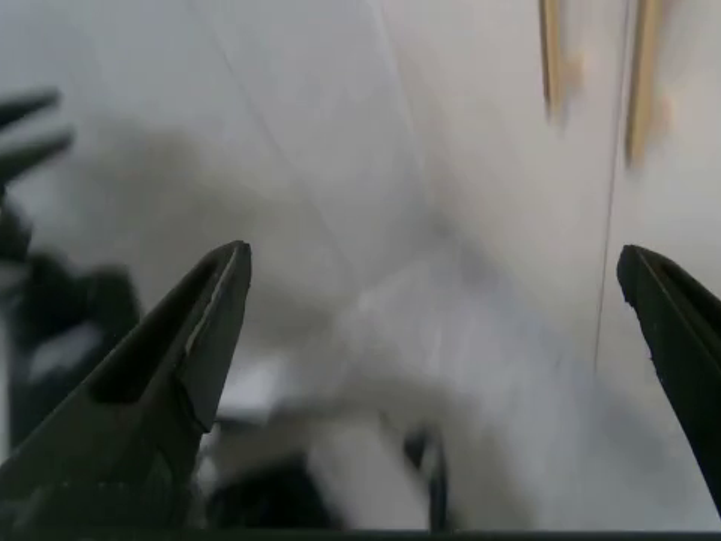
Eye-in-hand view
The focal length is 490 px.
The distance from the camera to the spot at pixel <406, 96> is 73.3 centimetres.
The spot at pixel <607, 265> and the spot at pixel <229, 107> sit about 51.4 centimetres from each other.
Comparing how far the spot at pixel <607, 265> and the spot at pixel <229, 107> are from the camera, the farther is the spot at pixel <229, 107>.
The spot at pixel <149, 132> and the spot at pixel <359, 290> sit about 49.2 centimetres from each other.
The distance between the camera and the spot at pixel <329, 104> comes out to 71.4 centimetres.
